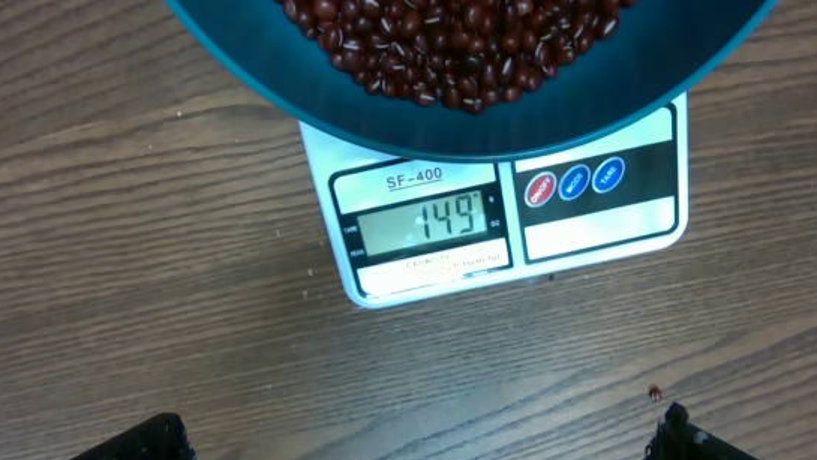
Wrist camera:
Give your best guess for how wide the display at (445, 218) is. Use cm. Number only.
1.7

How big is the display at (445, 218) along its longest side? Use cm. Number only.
5.2

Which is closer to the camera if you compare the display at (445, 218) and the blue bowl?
blue bowl

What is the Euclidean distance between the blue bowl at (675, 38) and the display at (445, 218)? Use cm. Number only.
10.3

